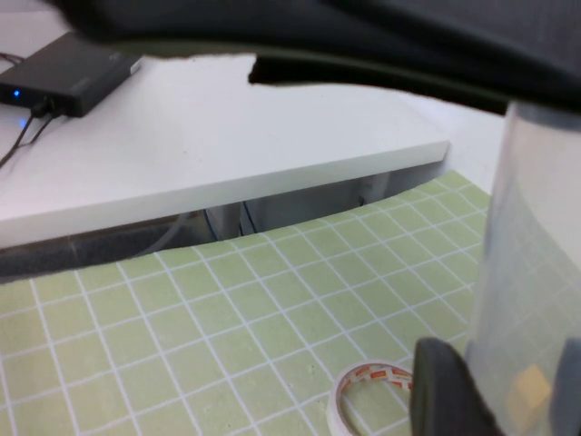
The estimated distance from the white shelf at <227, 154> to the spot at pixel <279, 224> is 12.2 cm.
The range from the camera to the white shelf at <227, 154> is 65.2 cm.
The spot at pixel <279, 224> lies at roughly 71.7 cm from the camera.
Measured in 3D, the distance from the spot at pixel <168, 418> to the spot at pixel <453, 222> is 40.9 cm.
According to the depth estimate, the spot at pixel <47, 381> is 45.1 cm from the camera.
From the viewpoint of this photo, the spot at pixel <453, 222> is 66.9 cm away.
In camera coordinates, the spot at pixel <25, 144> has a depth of 63.4 cm.
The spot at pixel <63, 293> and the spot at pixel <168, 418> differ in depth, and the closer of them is the spot at pixel <168, 418>.
